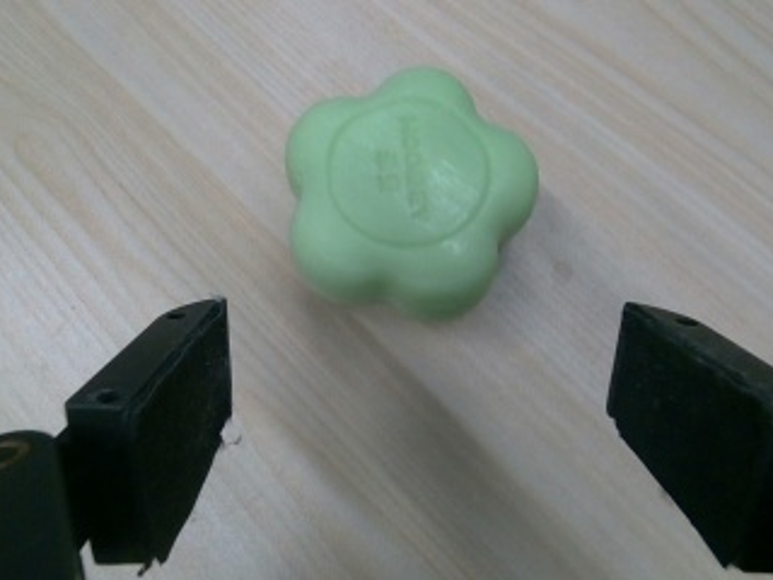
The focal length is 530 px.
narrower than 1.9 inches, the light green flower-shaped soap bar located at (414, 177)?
nope

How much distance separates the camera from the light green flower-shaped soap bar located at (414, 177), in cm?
The depth is 12.5 centimetres.

